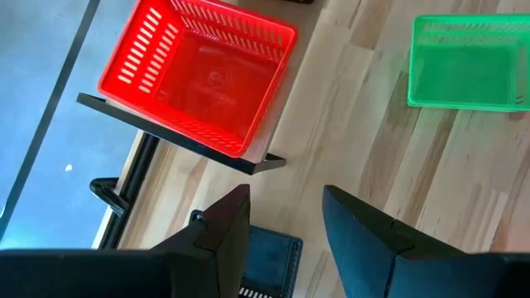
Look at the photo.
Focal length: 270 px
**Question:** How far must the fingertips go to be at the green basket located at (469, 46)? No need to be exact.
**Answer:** Estimated at 41 cm.

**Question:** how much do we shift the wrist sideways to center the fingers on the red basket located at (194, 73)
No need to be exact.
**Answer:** It's 9 cm to the left.

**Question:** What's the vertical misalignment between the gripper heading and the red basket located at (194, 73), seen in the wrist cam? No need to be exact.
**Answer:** Roughly 4 cm up.

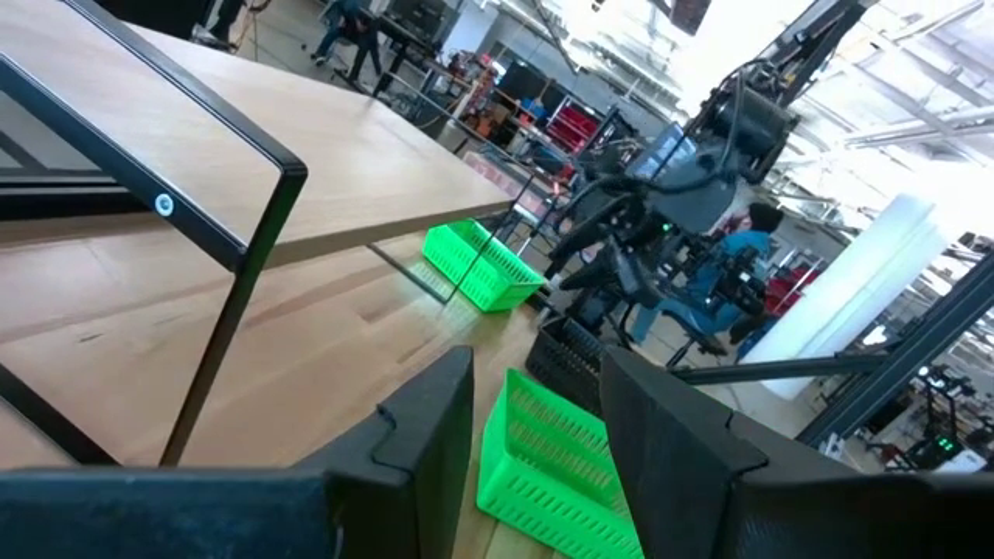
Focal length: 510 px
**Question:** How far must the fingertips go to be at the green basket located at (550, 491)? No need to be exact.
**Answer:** Estimated at 25 cm.

